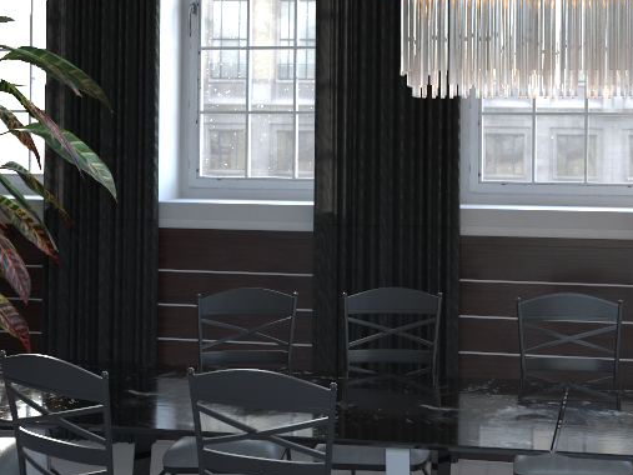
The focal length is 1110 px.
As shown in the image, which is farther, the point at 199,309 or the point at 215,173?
the point at 215,173

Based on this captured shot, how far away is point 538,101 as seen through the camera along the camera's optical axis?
5.52 meters

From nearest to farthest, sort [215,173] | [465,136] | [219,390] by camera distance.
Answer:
[219,390]
[465,136]
[215,173]

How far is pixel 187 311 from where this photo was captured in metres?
5.78

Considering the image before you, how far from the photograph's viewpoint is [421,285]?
17.5 ft

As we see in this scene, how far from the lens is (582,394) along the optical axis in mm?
3710

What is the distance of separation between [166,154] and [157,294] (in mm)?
733

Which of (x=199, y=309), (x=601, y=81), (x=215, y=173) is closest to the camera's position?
(x=601, y=81)

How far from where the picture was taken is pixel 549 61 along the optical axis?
128 inches

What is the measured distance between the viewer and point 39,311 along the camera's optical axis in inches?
237

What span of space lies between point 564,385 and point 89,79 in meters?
2.78

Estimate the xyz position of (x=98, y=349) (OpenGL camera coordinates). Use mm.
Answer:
(-1091, -553, -5826)

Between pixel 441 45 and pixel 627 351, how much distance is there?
94.2 inches

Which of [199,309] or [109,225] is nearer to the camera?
[199,309]

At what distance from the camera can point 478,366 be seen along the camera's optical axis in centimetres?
537

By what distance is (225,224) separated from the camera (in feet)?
18.7

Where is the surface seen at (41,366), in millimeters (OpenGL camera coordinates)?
(-736, -343, -3147)

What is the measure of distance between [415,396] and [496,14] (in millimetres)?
1292

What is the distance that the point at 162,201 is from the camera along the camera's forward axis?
5.78 metres

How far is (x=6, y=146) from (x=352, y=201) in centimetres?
219

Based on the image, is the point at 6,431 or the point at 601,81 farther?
the point at 6,431

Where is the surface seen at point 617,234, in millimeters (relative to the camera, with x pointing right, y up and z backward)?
(1412, 9, -5118)

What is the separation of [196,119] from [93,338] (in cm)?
125
